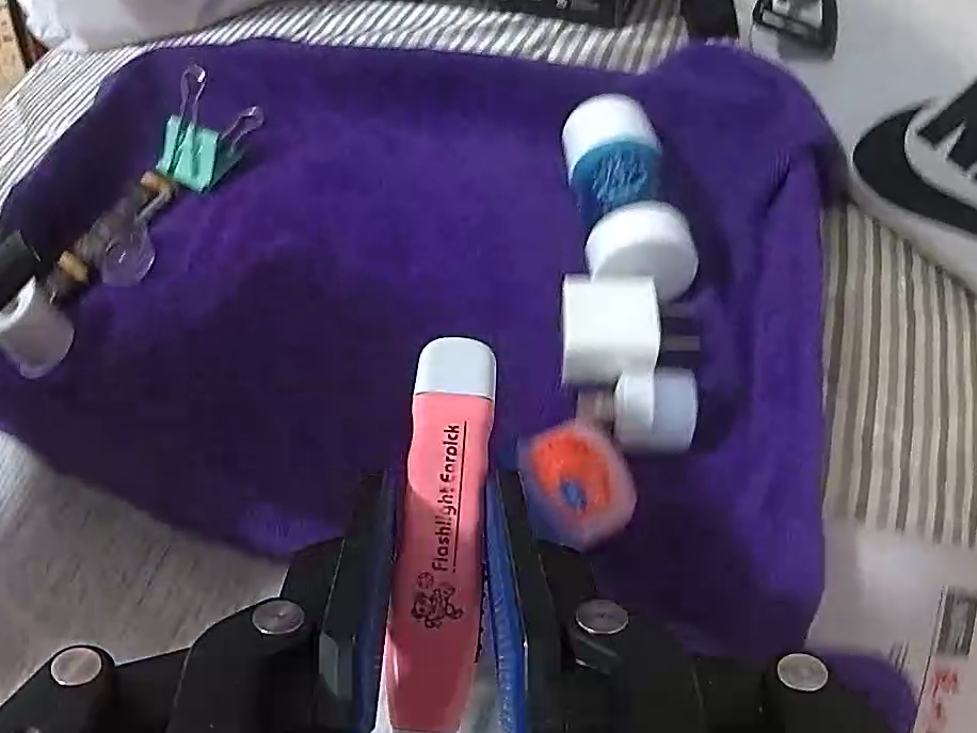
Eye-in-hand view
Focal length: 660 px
I need the width of the small white cap at (x=637, y=240). (in inches) A rough figure will do. Digits only.

1

What is the distance between the camera and the pink flashlight pen at (x=435, y=577) (inches)? A rough figure will do. Digits only.

4

